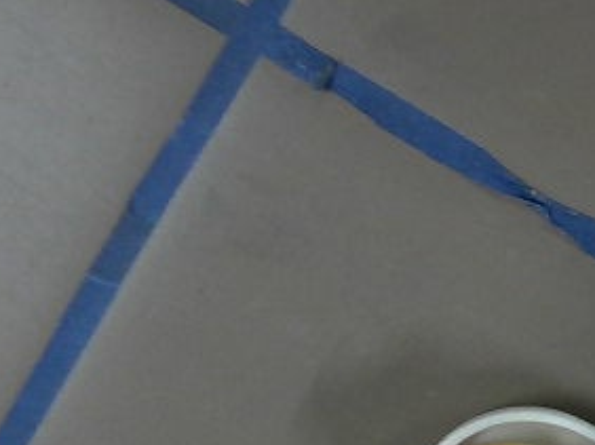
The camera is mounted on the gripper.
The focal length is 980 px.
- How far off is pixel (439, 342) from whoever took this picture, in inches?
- 11.0 inches
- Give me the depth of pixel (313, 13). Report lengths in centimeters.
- 27.1 centimeters
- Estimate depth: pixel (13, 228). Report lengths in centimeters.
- 29.1 centimeters
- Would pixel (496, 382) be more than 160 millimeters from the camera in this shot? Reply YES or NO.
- YES
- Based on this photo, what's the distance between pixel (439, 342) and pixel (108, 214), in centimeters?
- 10.1 centimeters
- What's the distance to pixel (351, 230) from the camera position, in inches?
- 10.9 inches
